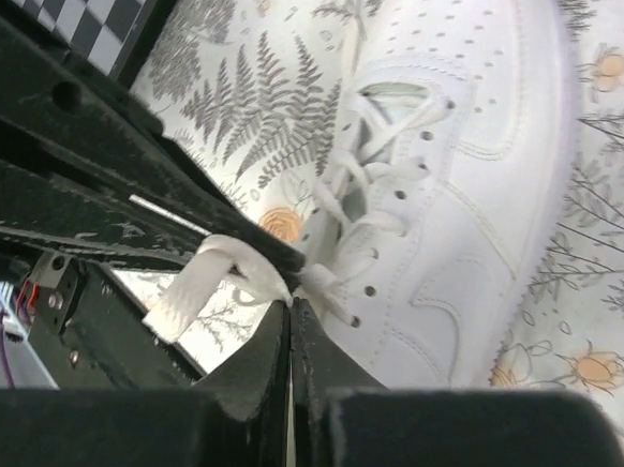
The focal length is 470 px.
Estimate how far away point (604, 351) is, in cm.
20.1
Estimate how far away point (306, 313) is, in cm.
13.0
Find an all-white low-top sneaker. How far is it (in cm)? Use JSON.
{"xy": [439, 193], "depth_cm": 17.4}
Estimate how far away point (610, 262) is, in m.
0.201
